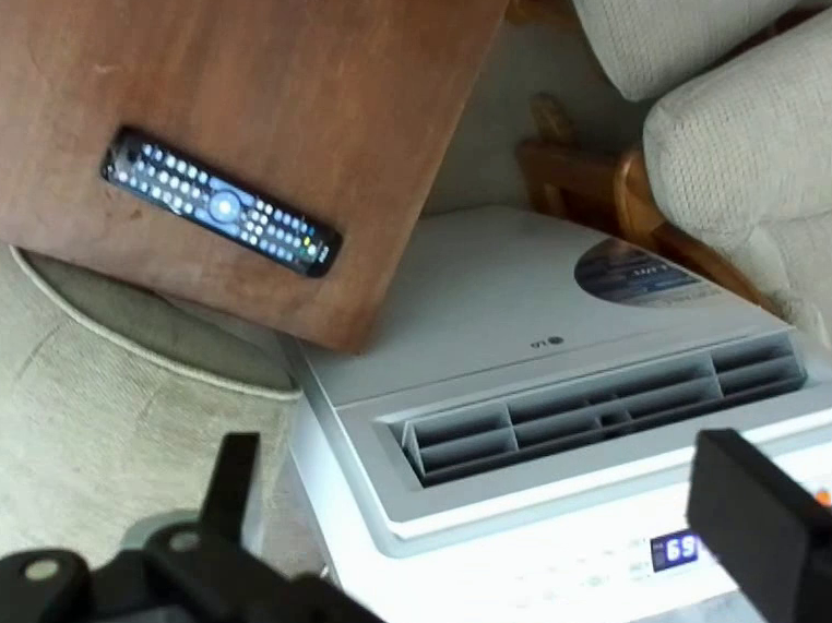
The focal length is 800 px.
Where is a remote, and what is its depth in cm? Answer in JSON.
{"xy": [146, 169], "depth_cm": 66.9}
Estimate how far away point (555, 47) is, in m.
1.13
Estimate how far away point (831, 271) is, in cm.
85.1
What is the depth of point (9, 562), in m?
0.11
